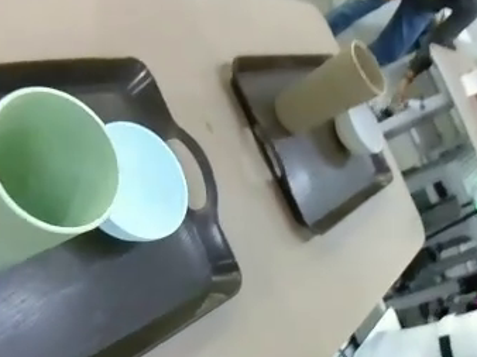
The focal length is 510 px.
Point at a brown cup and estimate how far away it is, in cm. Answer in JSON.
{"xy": [347, 79], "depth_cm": 69.4}
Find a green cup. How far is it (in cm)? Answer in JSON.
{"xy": [34, 185], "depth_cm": 34.2}
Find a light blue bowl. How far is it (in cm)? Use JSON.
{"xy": [147, 210], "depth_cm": 44.7}
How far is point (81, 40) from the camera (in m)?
0.53
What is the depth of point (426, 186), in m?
2.75
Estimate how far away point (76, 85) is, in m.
0.50
